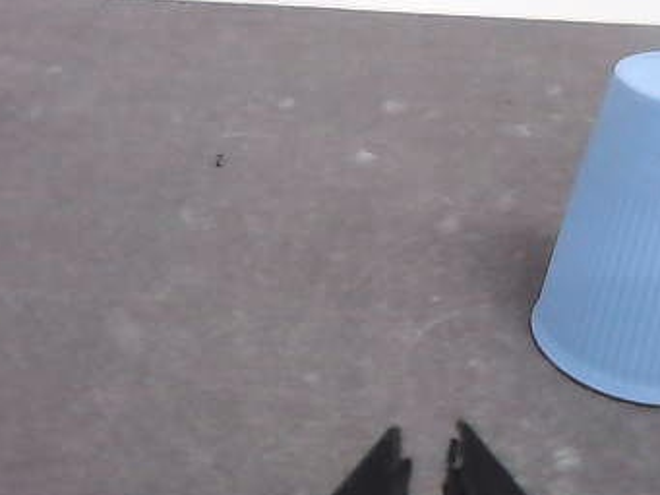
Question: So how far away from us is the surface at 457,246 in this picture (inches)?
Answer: Depth: 16.0 in.

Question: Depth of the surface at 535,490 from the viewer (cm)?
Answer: Roughly 27.9 cm.

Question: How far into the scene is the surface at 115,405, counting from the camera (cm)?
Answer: The depth is 31.3 cm.

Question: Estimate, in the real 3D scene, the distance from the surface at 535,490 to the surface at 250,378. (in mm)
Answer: Looks like 110 mm.

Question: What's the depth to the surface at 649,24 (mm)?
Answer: Approximately 715 mm.

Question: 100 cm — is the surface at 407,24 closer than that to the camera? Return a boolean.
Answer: true

